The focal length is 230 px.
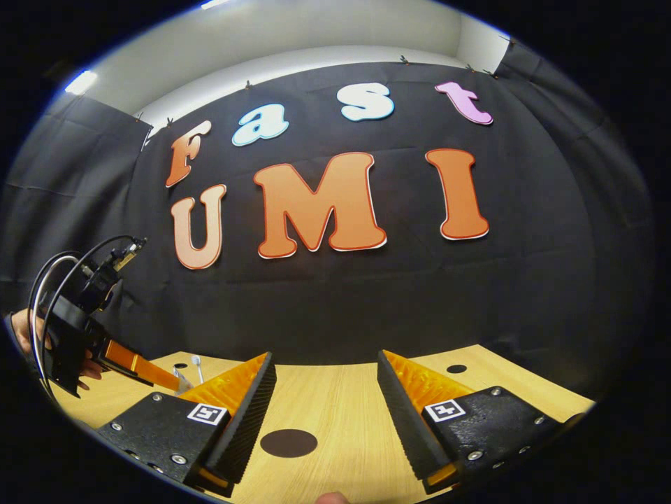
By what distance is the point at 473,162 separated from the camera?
0.557 m

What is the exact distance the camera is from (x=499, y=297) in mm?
540

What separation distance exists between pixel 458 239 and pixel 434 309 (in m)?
0.233

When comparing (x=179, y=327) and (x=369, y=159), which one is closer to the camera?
(x=369, y=159)

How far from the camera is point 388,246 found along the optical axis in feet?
1.957

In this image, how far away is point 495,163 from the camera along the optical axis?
0.542 meters

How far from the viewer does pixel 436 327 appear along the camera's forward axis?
578 millimetres

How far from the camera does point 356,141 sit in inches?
24.76

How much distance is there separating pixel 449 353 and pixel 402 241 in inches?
16.67

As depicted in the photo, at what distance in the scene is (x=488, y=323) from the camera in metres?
0.545

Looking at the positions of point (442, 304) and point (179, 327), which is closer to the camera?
point (442, 304)

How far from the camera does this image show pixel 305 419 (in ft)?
1.129

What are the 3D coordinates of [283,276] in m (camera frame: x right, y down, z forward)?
(-0.153, 0.083, 0.643)

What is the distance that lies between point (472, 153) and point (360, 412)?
33.94 inches

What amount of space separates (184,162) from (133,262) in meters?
0.602

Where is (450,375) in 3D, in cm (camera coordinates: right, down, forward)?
(30.1, 35.1, 43.5)

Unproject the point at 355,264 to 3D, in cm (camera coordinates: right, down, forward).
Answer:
(5.5, 4.0, 61.1)

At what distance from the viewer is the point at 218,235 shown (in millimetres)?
690

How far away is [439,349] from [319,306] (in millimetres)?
408

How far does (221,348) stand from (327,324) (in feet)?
1.405

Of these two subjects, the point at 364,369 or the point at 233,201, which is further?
the point at 233,201
